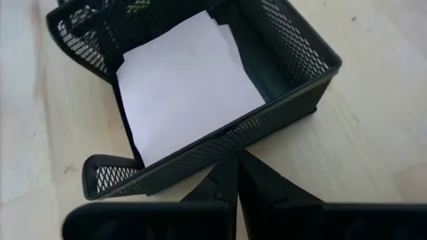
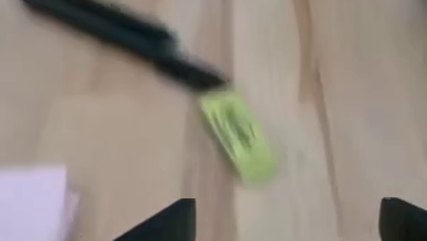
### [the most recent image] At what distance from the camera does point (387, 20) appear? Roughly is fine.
24 cm

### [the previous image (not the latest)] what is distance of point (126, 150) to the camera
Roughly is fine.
14 cm

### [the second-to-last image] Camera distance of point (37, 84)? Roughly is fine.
18 cm

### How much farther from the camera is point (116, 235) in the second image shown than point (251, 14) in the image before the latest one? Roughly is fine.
4 cm

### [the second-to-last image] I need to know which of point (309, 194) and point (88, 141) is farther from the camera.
point (88, 141)

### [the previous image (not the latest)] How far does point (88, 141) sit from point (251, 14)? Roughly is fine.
14 cm

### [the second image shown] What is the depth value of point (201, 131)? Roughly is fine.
20 cm

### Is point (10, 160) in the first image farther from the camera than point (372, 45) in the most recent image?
no

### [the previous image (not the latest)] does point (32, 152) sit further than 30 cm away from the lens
no

